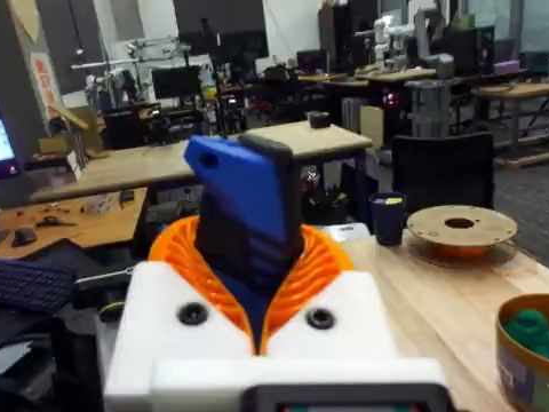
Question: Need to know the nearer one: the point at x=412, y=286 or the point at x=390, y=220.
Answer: The point at x=412, y=286.

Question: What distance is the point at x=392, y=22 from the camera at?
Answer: 5.54 metres.

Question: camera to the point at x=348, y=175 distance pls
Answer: 3.05 metres.

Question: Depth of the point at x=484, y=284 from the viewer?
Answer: 0.76 metres.

